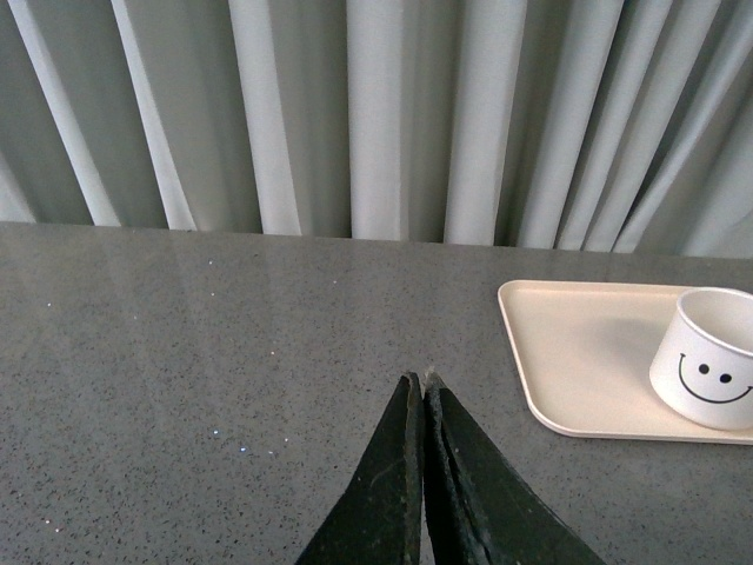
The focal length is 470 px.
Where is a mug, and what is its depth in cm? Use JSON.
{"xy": [701, 367], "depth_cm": 35.8}
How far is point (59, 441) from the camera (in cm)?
36.4
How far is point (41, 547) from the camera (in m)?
0.29
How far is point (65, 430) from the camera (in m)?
0.37
